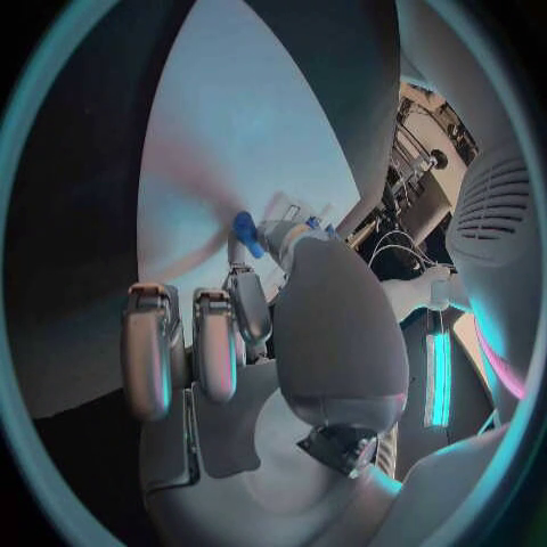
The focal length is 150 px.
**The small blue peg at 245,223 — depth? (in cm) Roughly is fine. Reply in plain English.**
The small blue peg at 245,223 sits 12 cm from the camera.

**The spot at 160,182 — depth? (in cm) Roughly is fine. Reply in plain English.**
The spot at 160,182 sits 6 cm from the camera.

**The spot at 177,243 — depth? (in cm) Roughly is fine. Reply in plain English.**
The spot at 177,243 sits 10 cm from the camera.

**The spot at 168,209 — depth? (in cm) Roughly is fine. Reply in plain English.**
The spot at 168,209 sits 7 cm from the camera.

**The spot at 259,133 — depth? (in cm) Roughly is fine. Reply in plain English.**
The spot at 259,133 sits 8 cm from the camera.

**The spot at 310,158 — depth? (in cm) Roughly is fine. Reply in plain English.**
The spot at 310,158 sits 12 cm from the camera.

